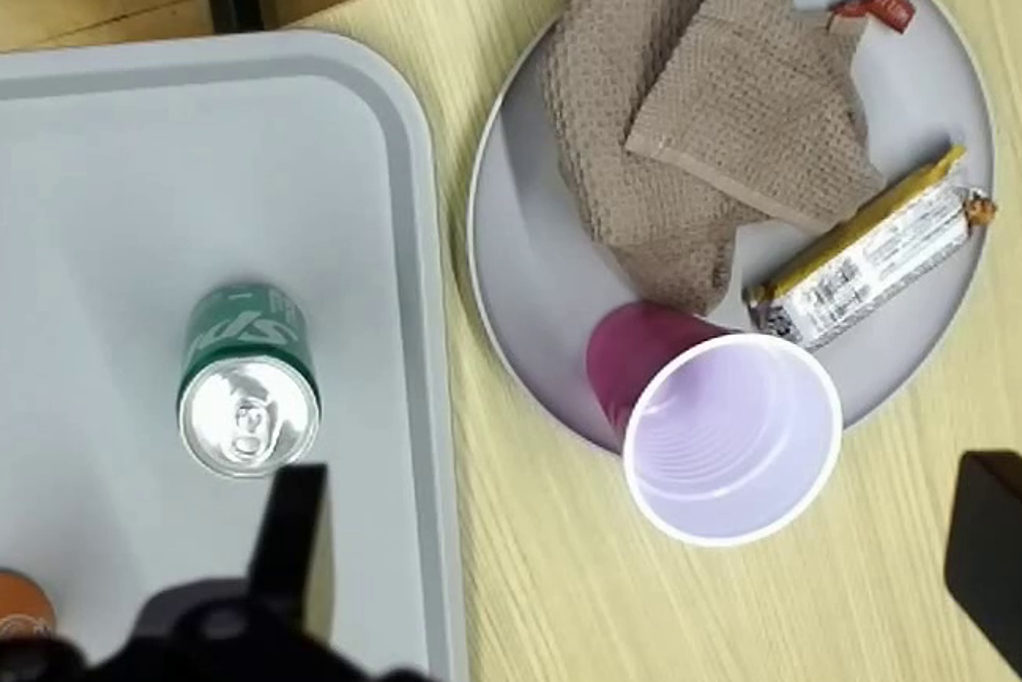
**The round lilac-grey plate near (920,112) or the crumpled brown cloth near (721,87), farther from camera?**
round lilac-grey plate

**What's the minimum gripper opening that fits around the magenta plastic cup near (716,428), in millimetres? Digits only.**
101

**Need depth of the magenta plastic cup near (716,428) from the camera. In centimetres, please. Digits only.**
54.0

